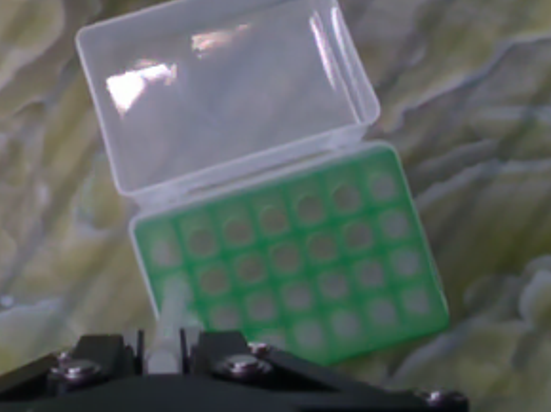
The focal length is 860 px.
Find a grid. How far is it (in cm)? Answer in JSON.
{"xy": [299, 257], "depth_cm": 37.7}
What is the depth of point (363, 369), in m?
0.515
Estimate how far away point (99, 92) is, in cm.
42.5
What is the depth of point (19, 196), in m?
0.509
